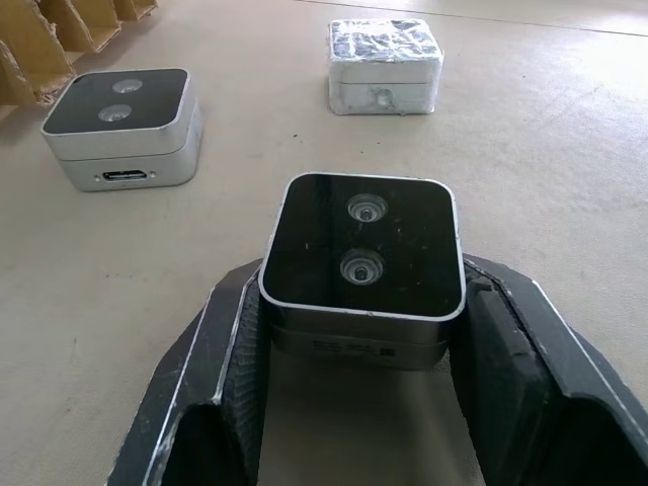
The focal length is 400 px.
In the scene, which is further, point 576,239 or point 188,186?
point 188,186

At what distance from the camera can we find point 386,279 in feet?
0.245

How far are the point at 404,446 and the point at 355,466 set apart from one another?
0.035 feet

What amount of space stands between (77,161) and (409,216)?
0.353 ft

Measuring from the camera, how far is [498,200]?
12.9cm

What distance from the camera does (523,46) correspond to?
209mm

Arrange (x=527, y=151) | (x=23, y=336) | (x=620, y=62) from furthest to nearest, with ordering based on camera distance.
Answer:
1. (x=620, y=62)
2. (x=527, y=151)
3. (x=23, y=336)

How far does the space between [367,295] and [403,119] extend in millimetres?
112

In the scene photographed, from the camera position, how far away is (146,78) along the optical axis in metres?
0.145

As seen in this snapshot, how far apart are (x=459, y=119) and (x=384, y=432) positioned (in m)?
0.128

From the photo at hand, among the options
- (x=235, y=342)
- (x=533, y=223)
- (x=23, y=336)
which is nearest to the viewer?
(x=235, y=342)

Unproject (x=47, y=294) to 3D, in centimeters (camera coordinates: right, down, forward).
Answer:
(-7.4, 1.4, 10.8)

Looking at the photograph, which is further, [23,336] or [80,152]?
[80,152]

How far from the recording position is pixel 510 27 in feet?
0.742

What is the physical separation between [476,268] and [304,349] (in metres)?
0.039

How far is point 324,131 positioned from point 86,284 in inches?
3.93

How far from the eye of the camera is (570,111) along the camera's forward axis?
0.541 ft

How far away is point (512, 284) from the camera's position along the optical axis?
73 millimetres

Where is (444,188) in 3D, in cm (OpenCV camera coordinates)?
(3.0, -1.3, 9.4)

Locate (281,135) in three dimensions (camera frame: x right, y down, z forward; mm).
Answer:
(-15, -42, 158)

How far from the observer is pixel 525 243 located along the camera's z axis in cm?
11.7

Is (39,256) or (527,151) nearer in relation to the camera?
(39,256)

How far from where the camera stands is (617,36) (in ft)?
0.696
